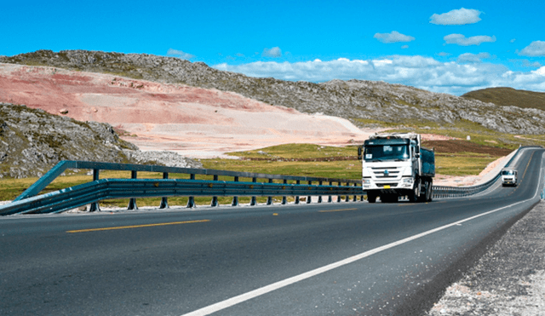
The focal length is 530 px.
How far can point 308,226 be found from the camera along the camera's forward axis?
12727mm

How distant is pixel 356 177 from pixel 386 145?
85.4 ft

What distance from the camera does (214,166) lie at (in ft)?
176

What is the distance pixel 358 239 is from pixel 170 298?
19.1 feet

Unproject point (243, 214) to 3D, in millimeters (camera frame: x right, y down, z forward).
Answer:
(-831, 1638, 15305)

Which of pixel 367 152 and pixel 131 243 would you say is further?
pixel 367 152

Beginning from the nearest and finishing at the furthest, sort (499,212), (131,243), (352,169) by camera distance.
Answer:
1. (131,243)
2. (499,212)
3. (352,169)

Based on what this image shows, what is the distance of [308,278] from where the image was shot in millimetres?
6734

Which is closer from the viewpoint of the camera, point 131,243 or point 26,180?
point 131,243

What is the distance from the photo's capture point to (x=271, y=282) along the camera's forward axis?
6.39 m

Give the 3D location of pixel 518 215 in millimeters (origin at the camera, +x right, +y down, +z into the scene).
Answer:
(8625, 2003, 18438)

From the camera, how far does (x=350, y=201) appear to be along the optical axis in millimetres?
32406

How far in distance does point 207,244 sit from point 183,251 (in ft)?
3.04

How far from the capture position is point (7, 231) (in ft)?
30.0

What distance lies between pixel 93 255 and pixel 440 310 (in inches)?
185

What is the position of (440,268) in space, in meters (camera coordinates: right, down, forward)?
(2.47, 1.62, 7.71)

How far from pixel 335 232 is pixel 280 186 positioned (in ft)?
37.9

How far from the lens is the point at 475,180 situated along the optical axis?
7431 centimetres

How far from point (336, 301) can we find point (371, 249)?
3.88 metres

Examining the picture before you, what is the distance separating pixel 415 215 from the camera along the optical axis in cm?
1756

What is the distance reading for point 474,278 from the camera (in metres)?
7.11

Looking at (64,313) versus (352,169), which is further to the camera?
(352,169)

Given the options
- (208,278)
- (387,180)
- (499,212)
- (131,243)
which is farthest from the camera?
(387,180)
